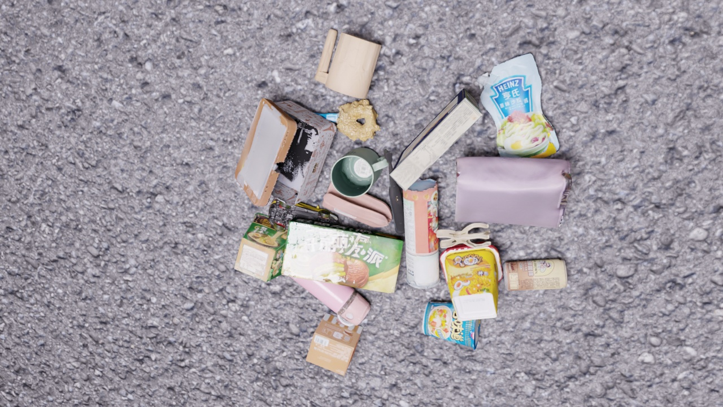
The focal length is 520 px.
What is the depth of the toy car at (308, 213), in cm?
111.6
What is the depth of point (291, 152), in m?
0.923
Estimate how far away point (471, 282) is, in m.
0.954
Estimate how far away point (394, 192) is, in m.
1.000
